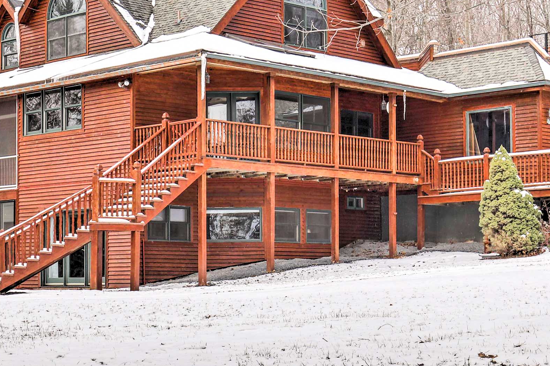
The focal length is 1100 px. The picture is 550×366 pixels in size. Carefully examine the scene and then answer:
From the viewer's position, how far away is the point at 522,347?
11283 mm

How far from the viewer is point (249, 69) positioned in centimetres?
2366

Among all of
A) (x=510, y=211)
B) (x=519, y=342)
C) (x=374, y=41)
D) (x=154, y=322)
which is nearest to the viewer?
(x=519, y=342)

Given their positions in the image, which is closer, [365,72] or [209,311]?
[209,311]

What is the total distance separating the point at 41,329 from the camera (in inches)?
581

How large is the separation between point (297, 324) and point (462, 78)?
1846 cm

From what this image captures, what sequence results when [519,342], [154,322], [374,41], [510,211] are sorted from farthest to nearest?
1. [374,41]
2. [510,211]
3. [154,322]
4. [519,342]

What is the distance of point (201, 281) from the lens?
932 inches

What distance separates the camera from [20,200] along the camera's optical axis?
27210 mm

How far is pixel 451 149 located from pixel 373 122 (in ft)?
7.70

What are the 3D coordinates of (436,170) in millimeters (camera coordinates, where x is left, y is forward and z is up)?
(-4233, 29230, 352)

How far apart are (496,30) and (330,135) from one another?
90.6ft

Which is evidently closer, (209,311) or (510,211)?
(209,311)

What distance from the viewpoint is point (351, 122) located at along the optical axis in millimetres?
30414

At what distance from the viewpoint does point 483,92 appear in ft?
97.8

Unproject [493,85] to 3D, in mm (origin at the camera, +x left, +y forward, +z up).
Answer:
(-5827, 29688, 2618)

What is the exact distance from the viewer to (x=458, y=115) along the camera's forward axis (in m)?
31.1

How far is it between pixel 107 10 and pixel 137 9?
844 mm

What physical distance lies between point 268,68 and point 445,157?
931 centimetres

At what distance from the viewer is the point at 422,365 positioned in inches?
419

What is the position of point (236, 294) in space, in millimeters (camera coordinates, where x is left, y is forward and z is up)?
(682, 19433, -1935)

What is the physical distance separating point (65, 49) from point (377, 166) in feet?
28.4

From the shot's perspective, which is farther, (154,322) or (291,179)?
(291,179)
